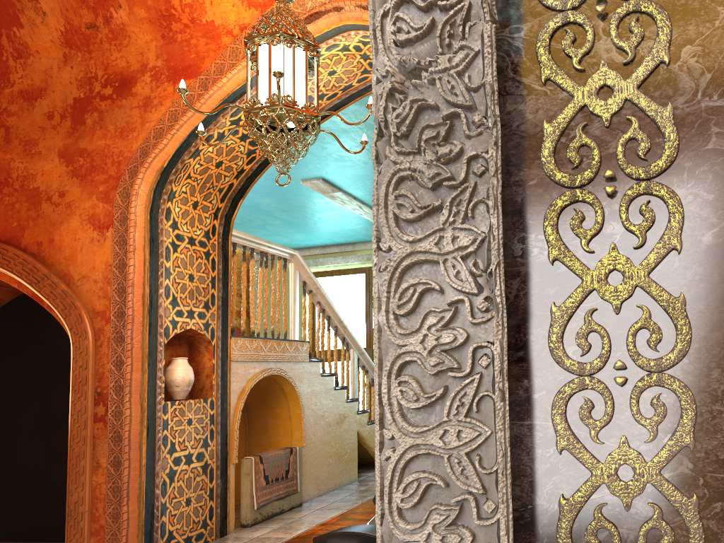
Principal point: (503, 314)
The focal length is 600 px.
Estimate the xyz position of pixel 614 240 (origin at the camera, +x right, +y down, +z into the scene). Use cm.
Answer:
(19, -13, 109)

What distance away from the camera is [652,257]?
1.07 metres

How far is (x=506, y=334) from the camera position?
103 cm

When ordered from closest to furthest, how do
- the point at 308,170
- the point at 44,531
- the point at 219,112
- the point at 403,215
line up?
the point at 403,215
the point at 219,112
the point at 44,531
the point at 308,170

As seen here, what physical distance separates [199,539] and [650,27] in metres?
6.01

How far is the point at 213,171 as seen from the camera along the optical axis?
571 centimetres

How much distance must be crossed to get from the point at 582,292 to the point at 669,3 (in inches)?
21.7

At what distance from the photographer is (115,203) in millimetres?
5199

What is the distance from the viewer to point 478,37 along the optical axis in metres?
1.08

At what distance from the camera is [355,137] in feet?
24.4

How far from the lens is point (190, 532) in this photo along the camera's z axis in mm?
5470

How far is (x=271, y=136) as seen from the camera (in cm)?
373

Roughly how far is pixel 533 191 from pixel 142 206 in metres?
5.15

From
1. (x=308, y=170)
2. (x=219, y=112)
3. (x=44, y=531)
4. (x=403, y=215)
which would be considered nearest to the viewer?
(x=403, y=215)

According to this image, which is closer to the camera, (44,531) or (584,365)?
(584,365)

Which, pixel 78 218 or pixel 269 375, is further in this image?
pixel 269 375

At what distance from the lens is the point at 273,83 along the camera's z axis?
3696 millimetres

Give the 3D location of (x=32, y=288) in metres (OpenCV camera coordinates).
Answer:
(-4.17, -0.23, 5.28)

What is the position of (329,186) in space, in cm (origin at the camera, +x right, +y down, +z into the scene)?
(-273, -195, 913)

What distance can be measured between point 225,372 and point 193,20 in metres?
3.23

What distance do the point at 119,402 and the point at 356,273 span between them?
8.46 m

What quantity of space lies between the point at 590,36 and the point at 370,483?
26.7 ft

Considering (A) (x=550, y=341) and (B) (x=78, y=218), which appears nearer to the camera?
(A) (x=550, y=341)
